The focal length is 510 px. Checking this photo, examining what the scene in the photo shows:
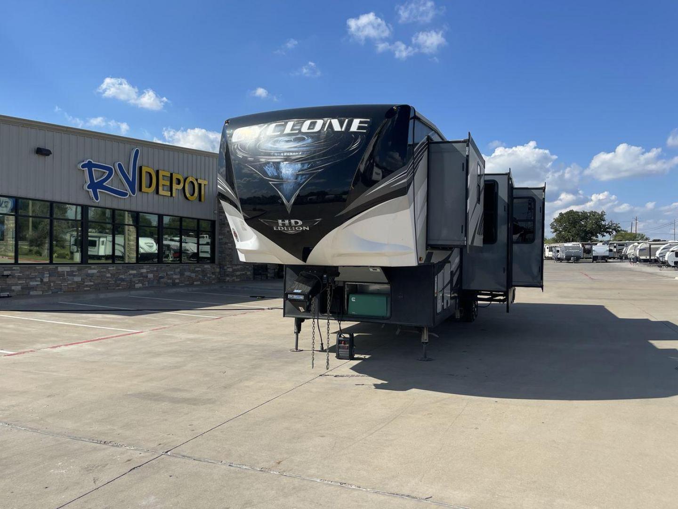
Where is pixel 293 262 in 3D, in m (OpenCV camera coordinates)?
(-0.61, 0.11, 6.82)

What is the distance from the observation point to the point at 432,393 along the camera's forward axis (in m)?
6.15

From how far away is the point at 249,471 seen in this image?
3.95m

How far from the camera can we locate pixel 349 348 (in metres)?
7.80

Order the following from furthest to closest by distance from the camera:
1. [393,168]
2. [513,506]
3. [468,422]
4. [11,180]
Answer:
[11,180] > [393,168] > [468,422] > [513,506]

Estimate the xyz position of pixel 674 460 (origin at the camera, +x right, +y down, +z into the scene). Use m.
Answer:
(2.75, 1.69, 4.16)

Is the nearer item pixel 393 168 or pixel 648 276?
pixel 393 168

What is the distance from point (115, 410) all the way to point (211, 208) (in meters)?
18.3

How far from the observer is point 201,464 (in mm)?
4059

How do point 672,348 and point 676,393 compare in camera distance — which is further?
point 672,348

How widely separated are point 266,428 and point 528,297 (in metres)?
15.5

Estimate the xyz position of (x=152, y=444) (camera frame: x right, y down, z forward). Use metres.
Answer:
(-1.65, 1.68, 4.48)

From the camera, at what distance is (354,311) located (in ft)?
24.1

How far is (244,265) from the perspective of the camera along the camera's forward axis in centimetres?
2430

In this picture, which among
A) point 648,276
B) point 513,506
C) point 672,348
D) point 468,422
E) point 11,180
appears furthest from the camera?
point 648,276

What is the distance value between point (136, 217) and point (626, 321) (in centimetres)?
1672

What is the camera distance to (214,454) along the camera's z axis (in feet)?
14.0

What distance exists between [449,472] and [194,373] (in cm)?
422

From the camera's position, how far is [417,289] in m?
7.10

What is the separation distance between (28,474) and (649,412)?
19.3ft

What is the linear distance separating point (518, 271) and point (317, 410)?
6699 millimetres

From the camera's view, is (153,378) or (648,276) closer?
(153,378)

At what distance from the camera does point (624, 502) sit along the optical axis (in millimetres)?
3459
